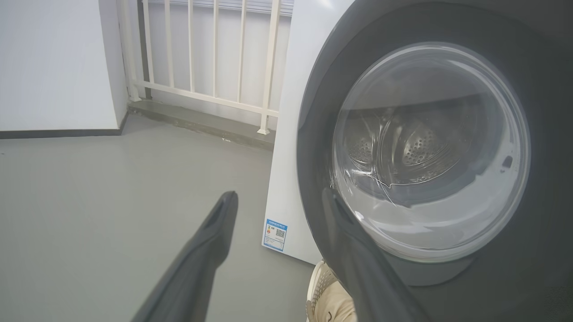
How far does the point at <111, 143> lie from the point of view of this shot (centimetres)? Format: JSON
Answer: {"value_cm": 129.3}
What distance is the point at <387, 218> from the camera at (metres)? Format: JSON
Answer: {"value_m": 0.561}
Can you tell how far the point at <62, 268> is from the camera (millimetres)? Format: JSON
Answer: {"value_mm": 571}
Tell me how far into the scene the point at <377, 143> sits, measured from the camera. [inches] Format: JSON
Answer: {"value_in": 20.4}
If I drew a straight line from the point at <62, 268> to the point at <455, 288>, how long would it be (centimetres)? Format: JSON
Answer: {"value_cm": 99.7}
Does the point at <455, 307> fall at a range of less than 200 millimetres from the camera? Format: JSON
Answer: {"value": false}
